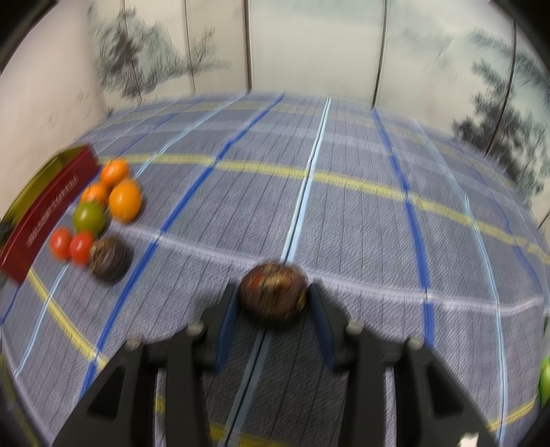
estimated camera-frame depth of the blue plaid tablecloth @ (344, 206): 0.17 metres
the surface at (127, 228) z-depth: 0.16 metres
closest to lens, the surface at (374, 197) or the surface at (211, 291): the surface at (211, 291)
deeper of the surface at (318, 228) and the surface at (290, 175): the surface at (290, 175)
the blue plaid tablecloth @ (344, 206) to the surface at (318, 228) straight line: 0.04 metres
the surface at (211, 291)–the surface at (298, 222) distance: 0.08 metres
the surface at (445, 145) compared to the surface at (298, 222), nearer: the surface at (298, 222)
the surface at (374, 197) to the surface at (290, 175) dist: 0.08 metres
